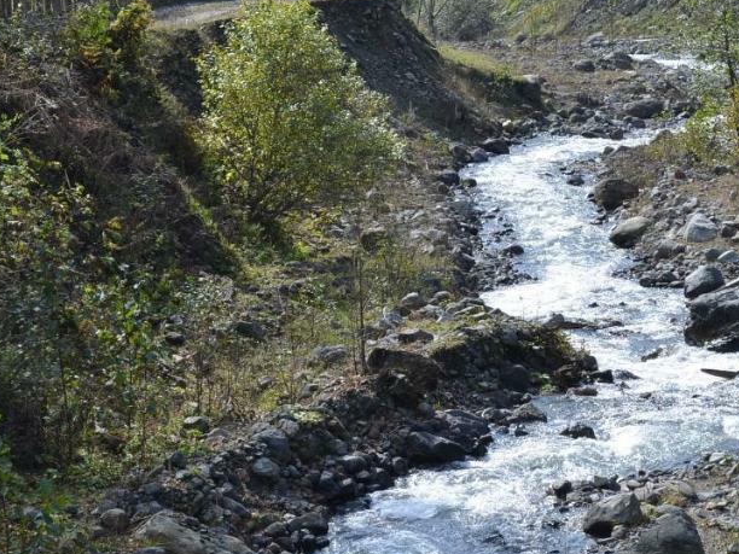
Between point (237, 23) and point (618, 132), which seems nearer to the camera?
point (237, 23)

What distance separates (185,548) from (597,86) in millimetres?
45042

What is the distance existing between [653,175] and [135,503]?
965 inches

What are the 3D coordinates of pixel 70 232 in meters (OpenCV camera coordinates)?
(-5.28, -0.78, 23.58)

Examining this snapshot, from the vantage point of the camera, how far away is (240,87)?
29186 millimetres

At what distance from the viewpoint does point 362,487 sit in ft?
60.3

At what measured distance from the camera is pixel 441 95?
156 feet

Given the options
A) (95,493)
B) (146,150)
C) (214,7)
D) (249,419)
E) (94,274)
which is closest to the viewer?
(95,493)

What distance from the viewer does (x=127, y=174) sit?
27.1 meters

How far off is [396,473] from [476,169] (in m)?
23.9

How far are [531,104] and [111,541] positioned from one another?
131 feet

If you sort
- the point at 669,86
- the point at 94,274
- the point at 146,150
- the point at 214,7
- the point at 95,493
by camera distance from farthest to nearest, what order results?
1. the point at 669,86
2. the point at 214,7
3. the point at 146,150
4. the point at 94,274
5. the point at 95,493

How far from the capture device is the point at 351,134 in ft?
96.4

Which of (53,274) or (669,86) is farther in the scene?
(669,86)

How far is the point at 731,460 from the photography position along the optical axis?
18274 millimetres

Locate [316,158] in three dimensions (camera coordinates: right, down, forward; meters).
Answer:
(-1.14, -2.57, 28.92)

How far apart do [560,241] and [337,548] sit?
1787cm

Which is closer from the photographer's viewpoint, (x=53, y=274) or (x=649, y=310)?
(x=53, y=274)

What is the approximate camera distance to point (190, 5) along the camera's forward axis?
45.9 meters

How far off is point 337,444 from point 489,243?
584 inches

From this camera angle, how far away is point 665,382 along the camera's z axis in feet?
73.9

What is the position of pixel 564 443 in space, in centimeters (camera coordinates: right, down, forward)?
(298, 254, 1984)

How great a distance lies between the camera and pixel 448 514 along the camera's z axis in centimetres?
1749
